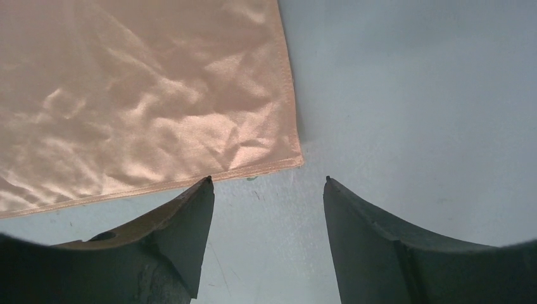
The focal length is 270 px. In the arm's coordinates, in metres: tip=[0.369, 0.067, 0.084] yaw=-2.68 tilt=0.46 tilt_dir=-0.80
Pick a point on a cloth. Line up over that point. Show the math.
Cloth: at (148, 94)
Spot straight below the gripper: (282, 132)
Gap right in the picture ≈ -0.106 m
Gap up in the picture ≈ 0.027 m
Picture right, in the arm's axes = (cos(yaw), sin(yaw)) = (cos(-2.68), sin(-2.68)) = (-0.895, -0.445)
Picture up, in the arm's axes = (-sin(yaw), cos(yaw)) = (0.445, -0.895)
Move = gap right × picture right + gap up × picture up = -0.106 × (-0.895, -0.445) + 0.027 × (0.445, -0.895) = (0.107, 0.023) m
Goal = tip + move = (0.369, 0.067) + (0.107, 0.023) = (0.476, 0.090) m
Distance to move = √(0.107² + 0.023²) = 0.109 m
Lined up before the move (within 0.02 m)? 0.109 ≥ 0.02, so no
